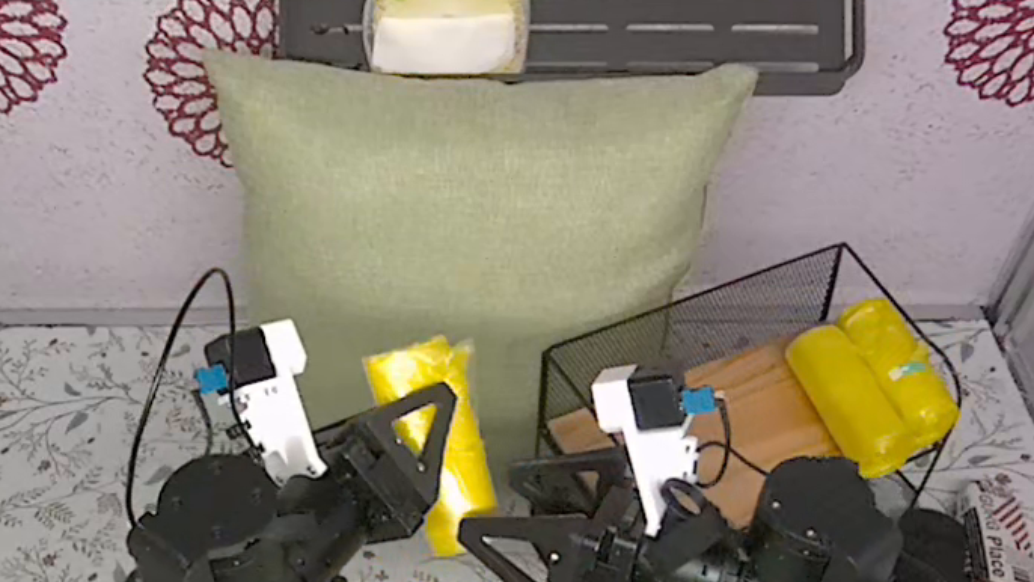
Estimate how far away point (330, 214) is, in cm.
88.9
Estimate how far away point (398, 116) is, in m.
0.871
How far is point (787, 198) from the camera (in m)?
1.177
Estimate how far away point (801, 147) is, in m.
1.131
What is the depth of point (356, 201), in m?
0.877
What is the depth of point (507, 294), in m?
0.915
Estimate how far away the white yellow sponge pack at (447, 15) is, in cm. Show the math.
Edges: (368, 15), (526, 15)
Physical span ≈ 13.0 cm
Span in pixels = 526 - 368 = 158 px
Focal length ≈ 1120 px
Distance = focal length × physical span / span in pixels = 1120 × 13.0 / 158 = 92.2 cm
